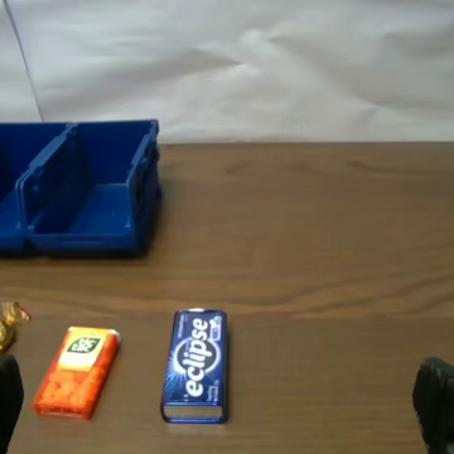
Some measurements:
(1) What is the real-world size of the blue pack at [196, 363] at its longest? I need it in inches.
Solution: about 3.1 inches
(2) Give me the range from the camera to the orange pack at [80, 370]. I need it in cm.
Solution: about 27.6 centimetres
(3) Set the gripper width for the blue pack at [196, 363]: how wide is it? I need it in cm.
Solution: about 3.9 centimetres
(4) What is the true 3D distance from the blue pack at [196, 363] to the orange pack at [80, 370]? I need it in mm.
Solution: about 79 millimetres
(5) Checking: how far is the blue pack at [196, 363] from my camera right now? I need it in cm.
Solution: about 26.7 centimetres
